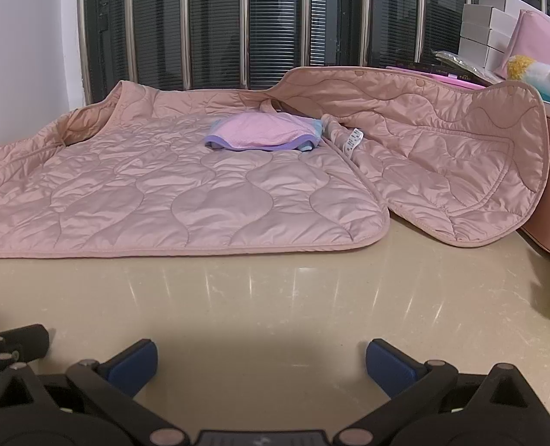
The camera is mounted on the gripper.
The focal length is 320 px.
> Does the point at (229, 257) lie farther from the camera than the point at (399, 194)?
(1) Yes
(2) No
(2)
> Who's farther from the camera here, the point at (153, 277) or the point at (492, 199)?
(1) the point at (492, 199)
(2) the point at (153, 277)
(1)
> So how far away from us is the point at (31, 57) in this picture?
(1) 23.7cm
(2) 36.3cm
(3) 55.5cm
(3)
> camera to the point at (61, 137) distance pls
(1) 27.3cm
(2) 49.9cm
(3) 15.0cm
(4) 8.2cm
(2)
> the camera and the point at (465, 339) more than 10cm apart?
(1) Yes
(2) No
(1)
